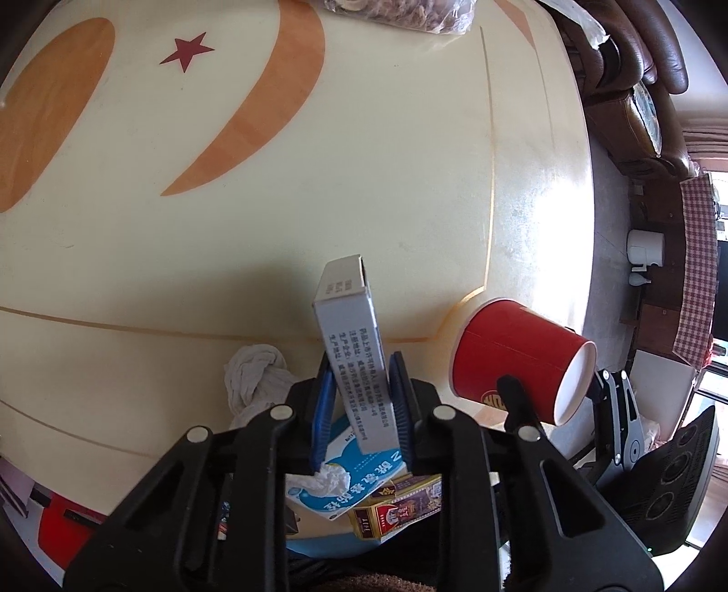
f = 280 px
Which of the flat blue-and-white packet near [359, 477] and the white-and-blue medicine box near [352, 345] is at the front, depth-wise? Going with the white-and-blue medicine box.
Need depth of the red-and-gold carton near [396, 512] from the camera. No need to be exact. About 19 centimetres.
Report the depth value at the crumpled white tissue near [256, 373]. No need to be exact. Looks like 14 centimetres.
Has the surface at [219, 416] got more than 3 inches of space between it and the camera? yes
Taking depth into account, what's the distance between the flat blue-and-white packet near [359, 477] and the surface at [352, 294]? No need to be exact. About 15 centimetres apart.
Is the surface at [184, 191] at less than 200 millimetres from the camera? yes
